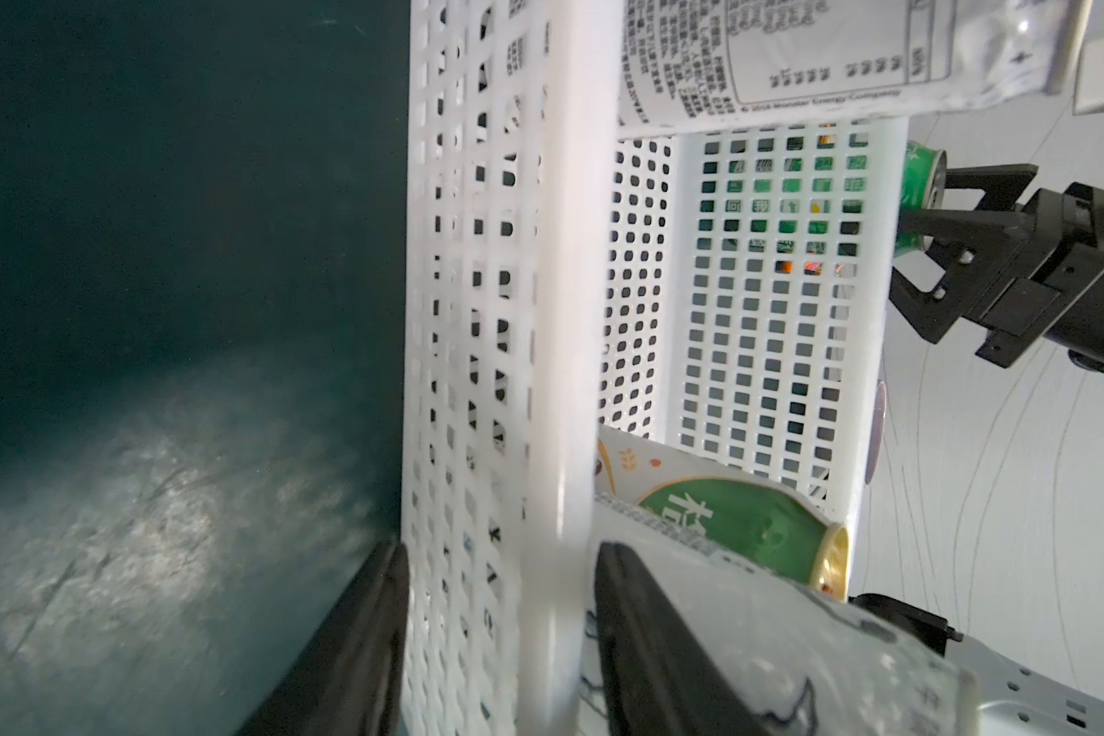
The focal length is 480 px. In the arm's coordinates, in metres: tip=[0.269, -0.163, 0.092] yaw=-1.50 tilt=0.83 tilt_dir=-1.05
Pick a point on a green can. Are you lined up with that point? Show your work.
Green can: pixel (923, 161)
Spot straight below the gripper: (464, 543)
Error right in the image ~ 0.284 m
Error up in the image ~ 0.097 m
Image right, in the arm's axes = (cos(yaw), sin(yaw)) = (cos(-1.50), sin(-1.50)) = (0.071, -0.997)
Image up, in the arm's axes = (-sin(yaw), cos(yaw)) = (0.997, 0.071)
Move = error right * image right + error up * image up = 0.284 * (0.071, -0.997) + 0.097 * (0.997, 0.071) = (0.117, -0.276) m
Goal = tip + move = (0.269, -0.163) + (0.117, -0.276) = (0.386, -0.439) m
Length of the move = sqrt(0.117**2 + (-0.276)**2) = 0.300 m
Lined up (within 0.02 m)? 0.300 >= 0.02, so no
